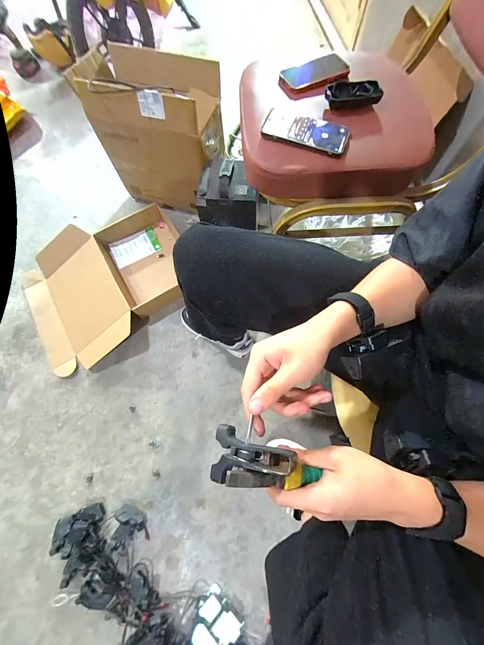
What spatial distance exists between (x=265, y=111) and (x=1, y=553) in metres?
1.313

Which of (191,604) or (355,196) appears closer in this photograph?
(355,196)

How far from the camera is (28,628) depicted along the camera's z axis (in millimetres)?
620

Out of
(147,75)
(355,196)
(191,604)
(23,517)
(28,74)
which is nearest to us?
(355,196)

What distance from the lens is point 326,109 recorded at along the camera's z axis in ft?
1.729

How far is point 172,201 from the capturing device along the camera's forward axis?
1.013 metres

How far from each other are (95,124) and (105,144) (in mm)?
66

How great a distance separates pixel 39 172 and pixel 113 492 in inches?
54.53

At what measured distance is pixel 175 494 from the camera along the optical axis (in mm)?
712

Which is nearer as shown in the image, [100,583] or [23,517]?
[100,583]

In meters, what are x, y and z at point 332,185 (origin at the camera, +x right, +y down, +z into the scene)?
(0.184, -0.277, 0.508)

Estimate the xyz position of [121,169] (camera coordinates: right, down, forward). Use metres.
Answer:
(-0.441, -0.561, 0.916)

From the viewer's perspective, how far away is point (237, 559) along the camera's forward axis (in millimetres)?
653

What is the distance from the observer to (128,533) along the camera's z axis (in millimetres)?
677

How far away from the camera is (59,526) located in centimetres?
67.5

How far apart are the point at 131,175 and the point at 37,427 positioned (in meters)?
0.917

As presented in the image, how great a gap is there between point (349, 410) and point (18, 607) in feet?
3.175

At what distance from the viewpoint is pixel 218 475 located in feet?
0.750

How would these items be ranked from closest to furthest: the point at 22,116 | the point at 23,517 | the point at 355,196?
the point at 355,196, the point at 23,517, the point at 22,116

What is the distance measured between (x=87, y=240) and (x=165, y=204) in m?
0.341

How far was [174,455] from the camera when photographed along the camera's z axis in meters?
0.745

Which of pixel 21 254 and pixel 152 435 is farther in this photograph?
pixel 21 254

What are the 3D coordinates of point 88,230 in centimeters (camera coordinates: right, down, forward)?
(-66.8, -40.0, 108.9)
